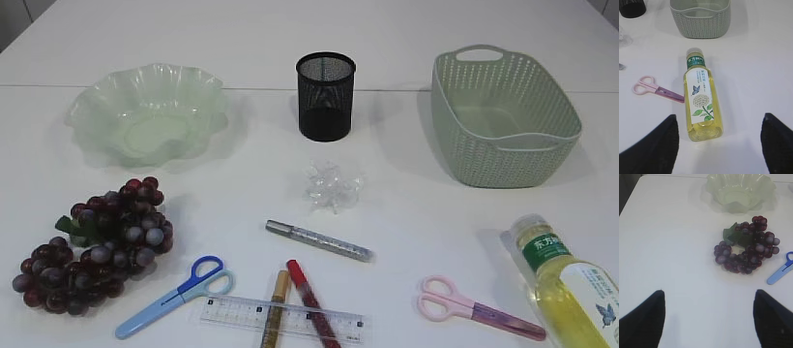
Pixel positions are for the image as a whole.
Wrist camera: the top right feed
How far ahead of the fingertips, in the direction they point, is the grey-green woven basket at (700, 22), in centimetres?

36.7

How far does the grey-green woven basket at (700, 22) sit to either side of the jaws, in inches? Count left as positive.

+1.5

